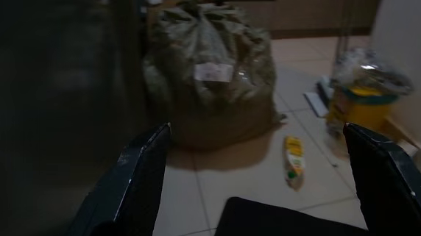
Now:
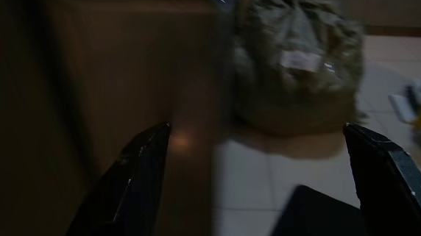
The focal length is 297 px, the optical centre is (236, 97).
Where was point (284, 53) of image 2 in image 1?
[196, 66]
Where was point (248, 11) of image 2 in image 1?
[154, 27]
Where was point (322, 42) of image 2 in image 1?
[231, 51]
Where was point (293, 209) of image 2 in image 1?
[227, 223]
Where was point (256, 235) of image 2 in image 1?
out of view
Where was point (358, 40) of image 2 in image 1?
[266, 45]
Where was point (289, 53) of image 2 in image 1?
[201, 66]
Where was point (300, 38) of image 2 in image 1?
[210, 50]
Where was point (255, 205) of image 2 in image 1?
[187, 228]
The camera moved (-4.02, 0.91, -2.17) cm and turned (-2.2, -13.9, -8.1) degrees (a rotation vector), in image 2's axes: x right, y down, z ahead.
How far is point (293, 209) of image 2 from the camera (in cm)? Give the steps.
Match in image 1: (227, 223)
Lens distortion: small
Without the rotation = (227, 223) rotated by (2.2, 13.9, 8.1) degrees = (282, 214)
Shift in x = 282 − 293 = -11 px
Pixels from centre = 282 − 236 = 46 px
Depth = (focal length × move right − pixels from centre × move ahead) ÷ shift = (297 × (-4.02) − 46 × (-2.17)) ÷ (-11) = (-1193.94 − (-99.82)) ÷ (-11) = -1094.12 ÷ (-11) = 99.5 cm
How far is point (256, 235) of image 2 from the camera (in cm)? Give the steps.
Match in image 1: out of view, so can't triangulate
Depth ≈ 90.4 cm
